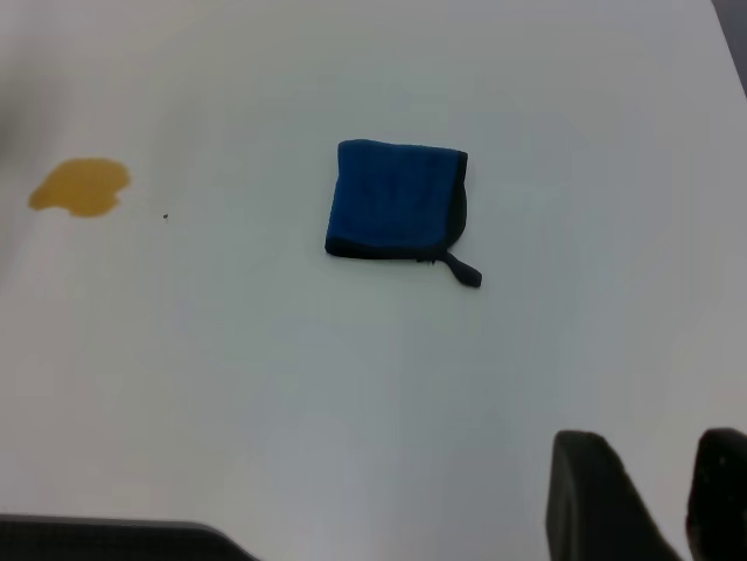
What's the minimum gripper opening that fits around the stain located at (82, 186) in m? Answer: about 0.070 m
